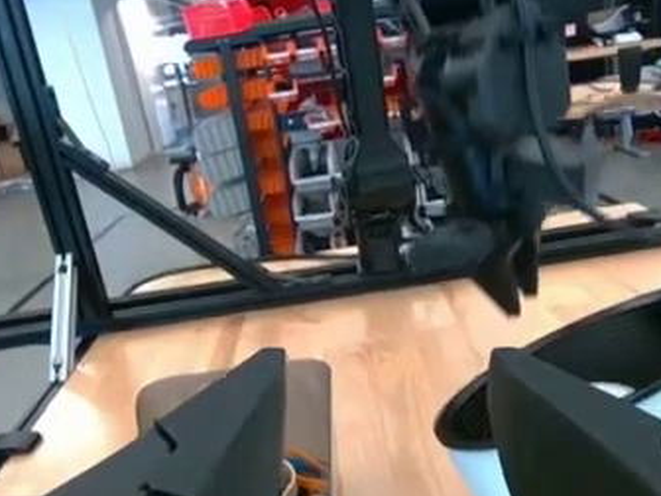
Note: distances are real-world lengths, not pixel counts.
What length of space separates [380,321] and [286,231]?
2.130m

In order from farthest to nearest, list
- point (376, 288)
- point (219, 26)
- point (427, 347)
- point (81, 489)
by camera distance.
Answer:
point (219, 26)
point (376, 288)
point (427, 347)
point (81, 489)

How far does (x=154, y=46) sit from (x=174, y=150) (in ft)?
2.695

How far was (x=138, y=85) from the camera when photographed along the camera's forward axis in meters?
5.057

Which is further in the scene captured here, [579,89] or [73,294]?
[579,89]

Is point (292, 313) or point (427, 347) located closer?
point (427, 347)

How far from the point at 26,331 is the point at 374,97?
0.510 m

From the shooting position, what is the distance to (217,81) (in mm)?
2673

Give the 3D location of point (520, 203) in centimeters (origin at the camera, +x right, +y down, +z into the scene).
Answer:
(12.8, -3.0, 43.0)

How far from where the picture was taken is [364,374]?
577 mm

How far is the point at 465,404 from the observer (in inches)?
9.25

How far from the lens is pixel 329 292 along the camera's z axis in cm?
76.2

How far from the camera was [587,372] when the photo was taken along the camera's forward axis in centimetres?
24.4

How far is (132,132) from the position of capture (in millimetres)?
5114

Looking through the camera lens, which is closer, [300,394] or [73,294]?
[300,394]

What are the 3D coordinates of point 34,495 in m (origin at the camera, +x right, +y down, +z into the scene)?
(-0.227, 0.189, 0.476)

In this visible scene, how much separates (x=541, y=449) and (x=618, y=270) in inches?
27.10

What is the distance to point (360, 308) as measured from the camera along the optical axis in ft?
2.366

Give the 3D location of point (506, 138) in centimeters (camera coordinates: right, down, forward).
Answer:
(11.1, -6.9, 40.1)

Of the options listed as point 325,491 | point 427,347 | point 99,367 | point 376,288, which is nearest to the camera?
point 325,491

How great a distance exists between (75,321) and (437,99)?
49.5cm

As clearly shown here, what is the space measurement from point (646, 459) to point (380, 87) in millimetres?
656

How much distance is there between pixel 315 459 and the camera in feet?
1.474
